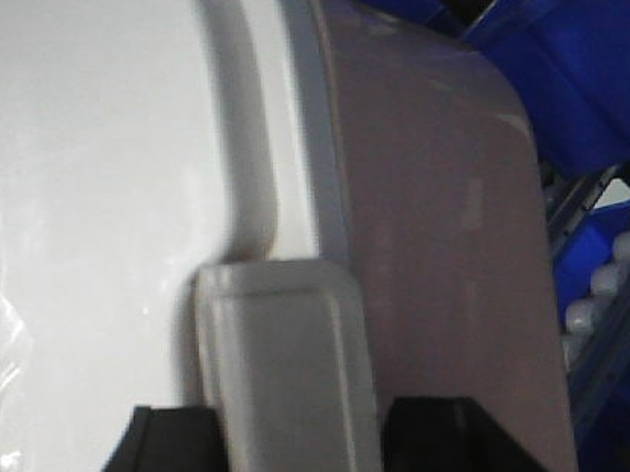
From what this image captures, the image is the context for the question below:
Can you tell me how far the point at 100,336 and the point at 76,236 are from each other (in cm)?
1.8

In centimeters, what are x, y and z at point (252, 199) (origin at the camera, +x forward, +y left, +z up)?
(10.9, 0.9, 0.5)

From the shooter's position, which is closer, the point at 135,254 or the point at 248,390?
the point at 248,390

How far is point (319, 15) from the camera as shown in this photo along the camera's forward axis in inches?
4.89

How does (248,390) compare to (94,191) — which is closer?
(248,390)

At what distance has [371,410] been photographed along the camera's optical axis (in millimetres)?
100

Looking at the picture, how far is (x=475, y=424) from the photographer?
4.03 inches

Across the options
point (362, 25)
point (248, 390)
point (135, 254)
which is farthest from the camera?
point (362, 25)

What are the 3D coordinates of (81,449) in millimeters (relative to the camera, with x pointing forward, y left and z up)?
(141, 44, -40)

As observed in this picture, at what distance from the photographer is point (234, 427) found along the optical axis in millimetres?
100

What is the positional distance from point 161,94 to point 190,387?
1.81 inches

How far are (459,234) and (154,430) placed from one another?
0.086 metres

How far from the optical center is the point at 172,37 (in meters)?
0.115

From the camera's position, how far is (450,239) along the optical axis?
0.158 metres

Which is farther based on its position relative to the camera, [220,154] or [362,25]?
[362,25]

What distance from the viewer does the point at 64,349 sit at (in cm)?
14.0

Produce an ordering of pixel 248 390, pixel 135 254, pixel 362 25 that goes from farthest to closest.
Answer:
1. pixel 362 25
2. pixel 135 254
3. pixel 248 390

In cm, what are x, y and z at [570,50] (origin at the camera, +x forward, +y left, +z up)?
(59.3, -19.7, 14.3)

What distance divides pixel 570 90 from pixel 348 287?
56.0 centimetres

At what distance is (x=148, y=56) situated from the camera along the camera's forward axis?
11.7 cm

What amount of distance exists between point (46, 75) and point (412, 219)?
0.241 ft

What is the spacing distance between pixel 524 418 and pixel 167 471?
0.372 ft

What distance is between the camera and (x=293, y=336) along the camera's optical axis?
0.329 ft
